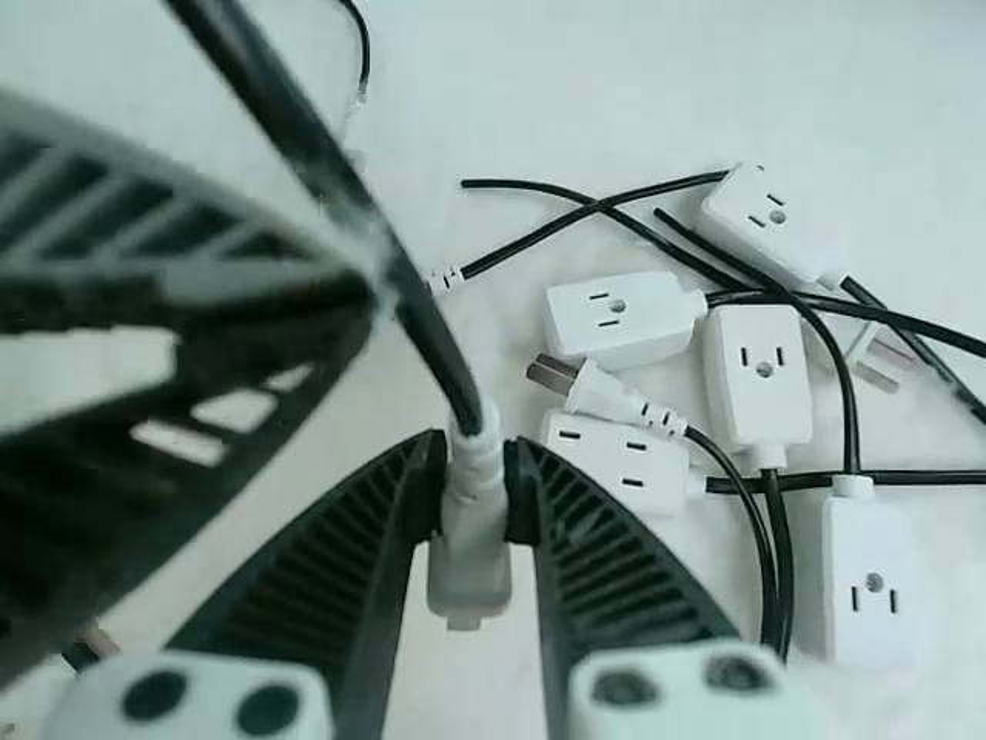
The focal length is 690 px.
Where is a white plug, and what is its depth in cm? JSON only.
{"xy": [632, 319], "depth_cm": 24.1}
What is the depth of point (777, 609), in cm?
21.5
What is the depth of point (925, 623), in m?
0.221
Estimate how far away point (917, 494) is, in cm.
23.7
